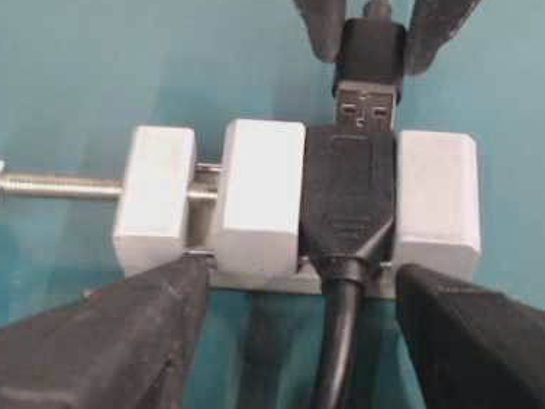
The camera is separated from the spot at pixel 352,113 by 7 in.
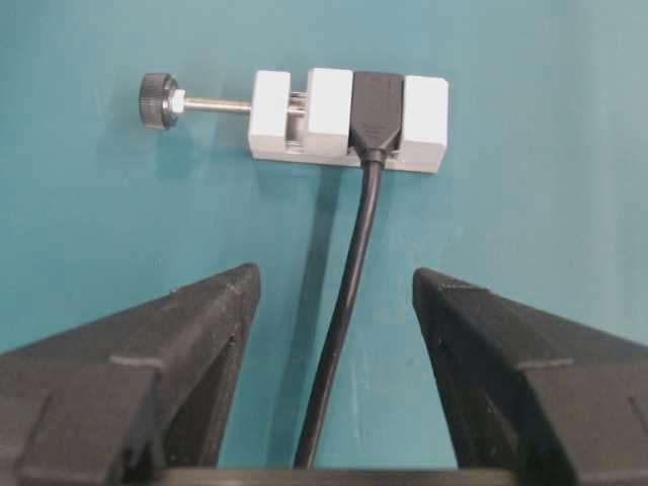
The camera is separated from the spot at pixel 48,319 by 8 in.
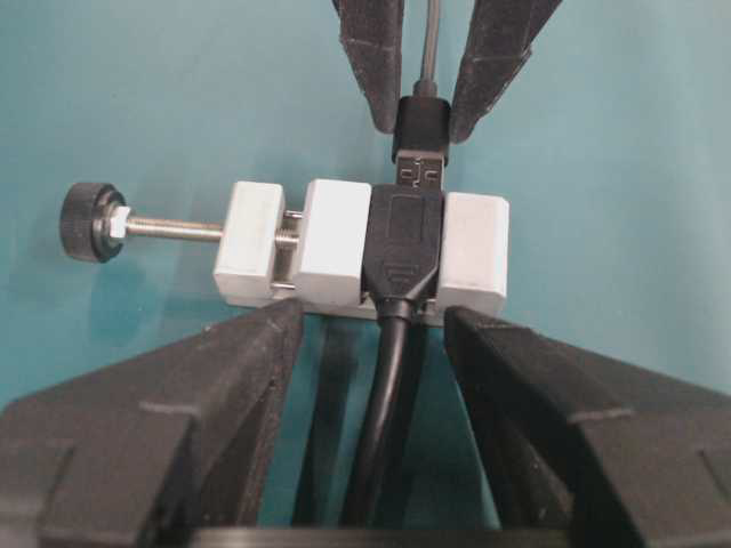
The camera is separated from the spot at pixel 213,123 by 8 in.
